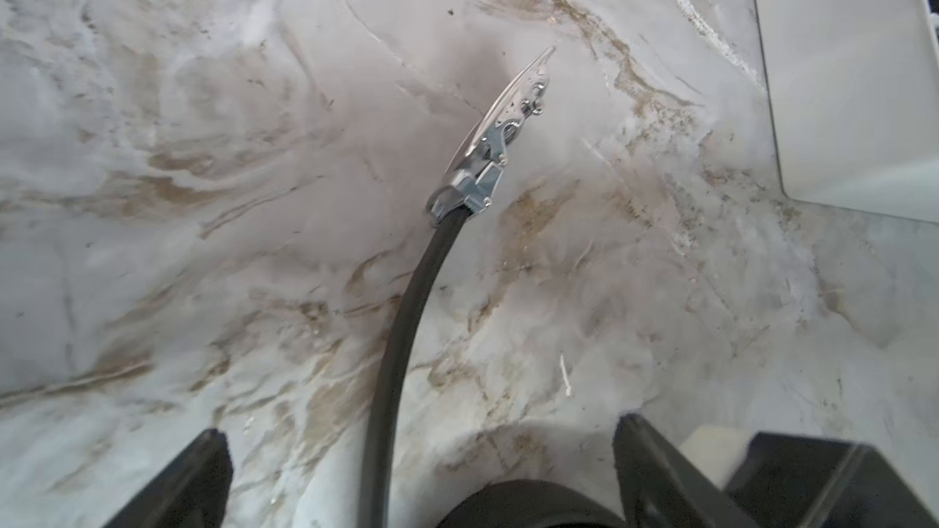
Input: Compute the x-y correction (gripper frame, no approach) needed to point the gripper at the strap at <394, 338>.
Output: Left by 0.6 centimeters / down by 3.7 centimeters.
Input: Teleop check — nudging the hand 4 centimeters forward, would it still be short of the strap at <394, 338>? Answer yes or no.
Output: Yes.
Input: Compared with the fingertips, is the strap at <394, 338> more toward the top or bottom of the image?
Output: Top.
